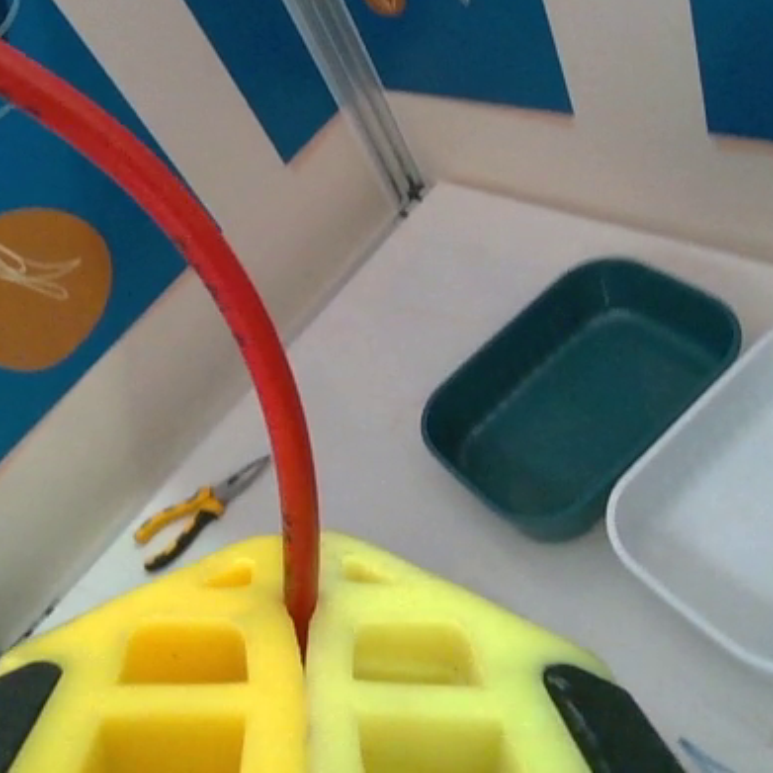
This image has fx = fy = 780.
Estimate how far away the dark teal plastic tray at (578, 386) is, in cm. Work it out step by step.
Real size: about 23.9 cm
Edges: (482, 496), (667, 277)
Apparent size = sqrt((667 - 482)^2 + (496 - 277)^2) = 287 px
Distance = focal length * real size / apparent size = 780 * 23.9 / 287 = 65.0 cm
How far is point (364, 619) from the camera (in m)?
0.071
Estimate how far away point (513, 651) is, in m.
0.065
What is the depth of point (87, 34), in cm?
70.4
